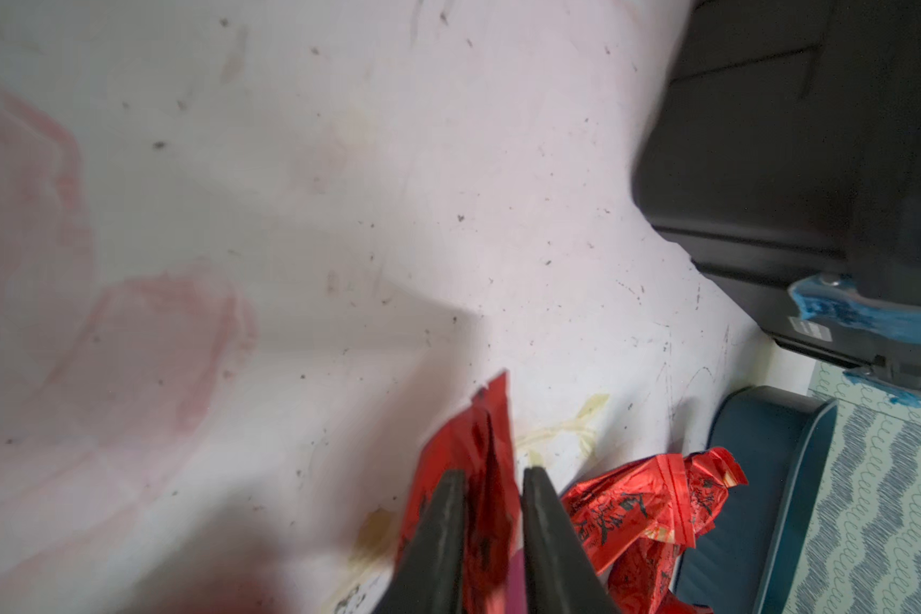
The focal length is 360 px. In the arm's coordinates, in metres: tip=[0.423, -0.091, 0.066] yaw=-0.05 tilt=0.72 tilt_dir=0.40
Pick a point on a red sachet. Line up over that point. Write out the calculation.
Red sachet: at (642, 511)
Going straight down, the gripper lands at: (411, 411)
Error right in the image ≈ 0.125 m
Error up in the image ≈ -0.089 m
Image right, in the arm's axes = (cos(yaw), sin(yaw)) = (cos(-0.05), sin(-0.05)) = (0.999, -0.050)
Image up, in the arm's axes = (-sin(yaw), cos(yaw)) = (0.050, 0.999)
Move = error right · image right + error up · image up = 0.125 · (0.999, -0.050) + (-0.089) · (0.050, 0.999) = (0.120, -0.095) m
Target = tip + move = (0.423, -0.091) + (0.120, -0.095) = (0.543, -0.186) m
Distance to move = √(0.120² + (-0.095)²) = 0.153 m
Lined up before the move (within 0.02 m)? 0.153 ≥ 0.02, so no
